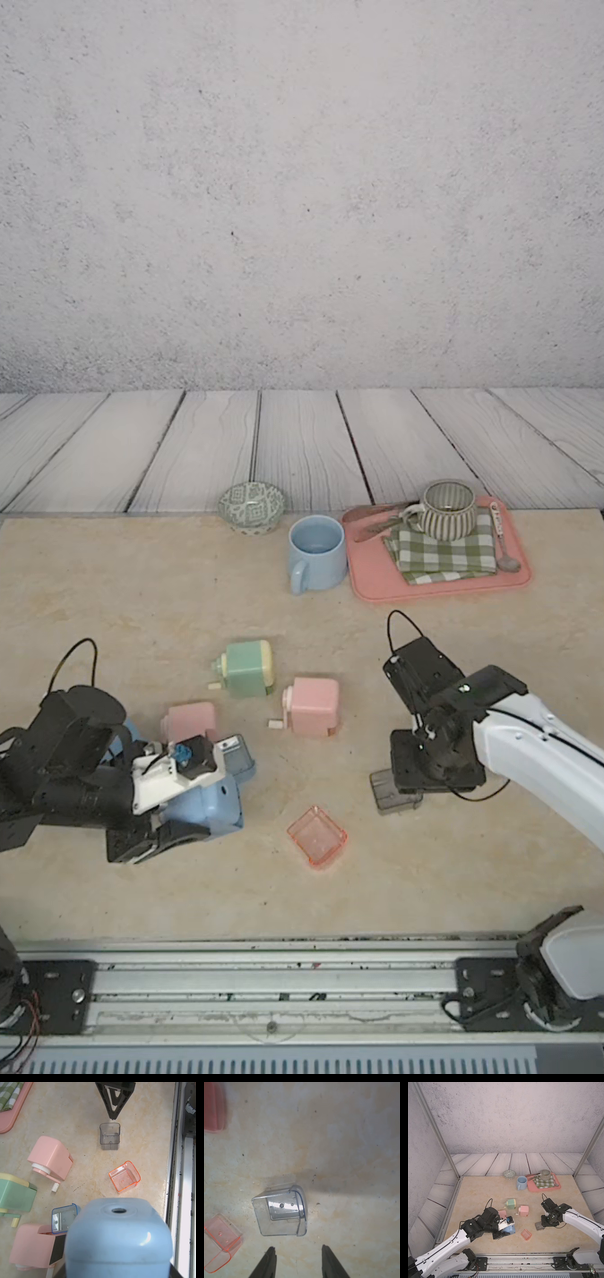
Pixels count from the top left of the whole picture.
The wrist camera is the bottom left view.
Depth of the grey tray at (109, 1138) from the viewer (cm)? Its depth is about 31.1 cm.
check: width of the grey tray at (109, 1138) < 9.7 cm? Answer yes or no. yes
